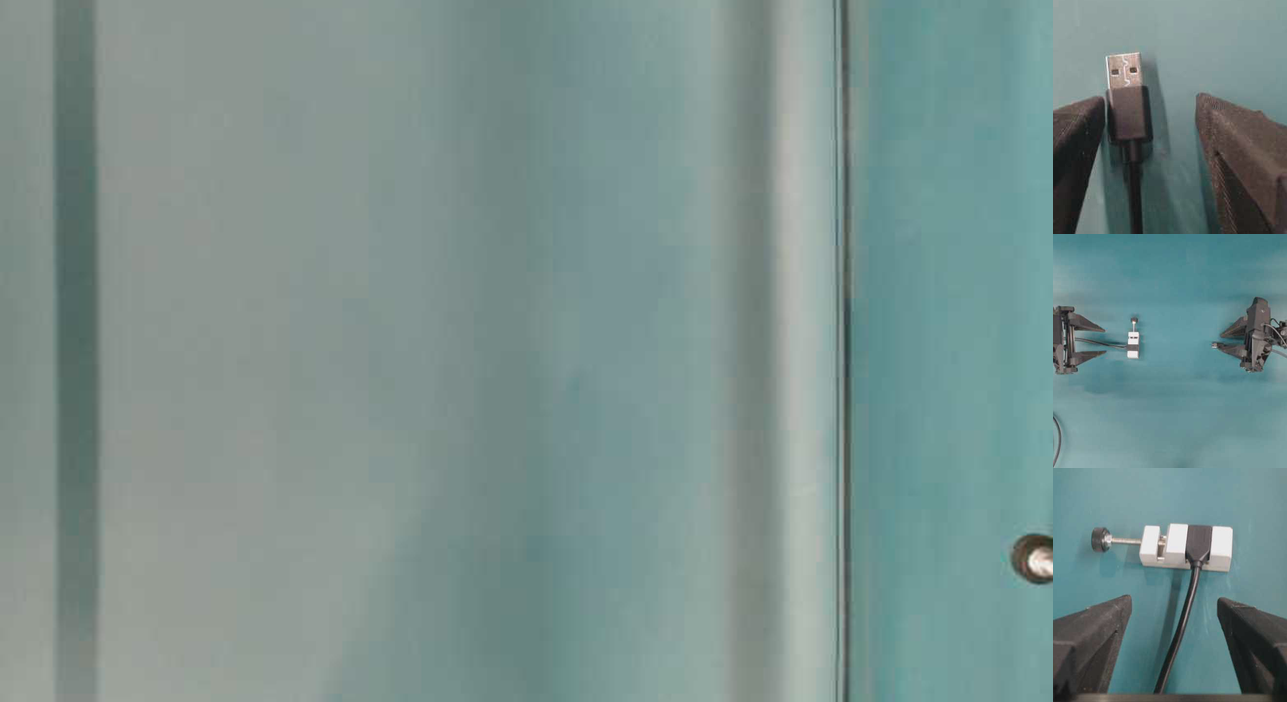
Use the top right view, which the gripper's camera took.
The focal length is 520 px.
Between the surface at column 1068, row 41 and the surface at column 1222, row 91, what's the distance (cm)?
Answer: 5.2 cm
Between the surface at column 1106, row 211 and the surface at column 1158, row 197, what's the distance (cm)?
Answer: 1.5 cm
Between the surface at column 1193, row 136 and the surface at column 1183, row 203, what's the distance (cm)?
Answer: 2.0 cm
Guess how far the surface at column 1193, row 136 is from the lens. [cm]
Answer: 15.3 cm
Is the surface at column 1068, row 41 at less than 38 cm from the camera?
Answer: yes
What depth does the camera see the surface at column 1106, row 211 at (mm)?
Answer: 149 mm
